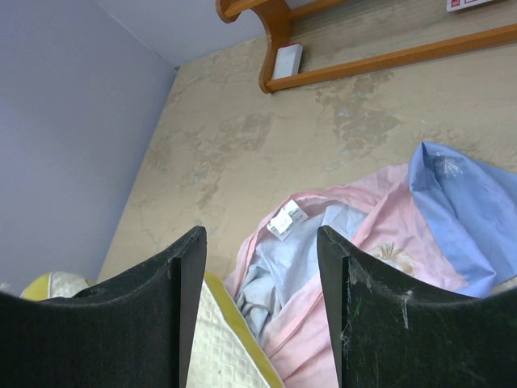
1. Numbering the items starting from the image's left edge, which gets number 1, the white tag at pixel (284,219) or the pillowcase?
the white tag
2. Starting at the pillowcase and applying the offset to the white tag at pixel (284,219) twice, on which side of the white tag at pixel (284,219) do you land, left or right?
left
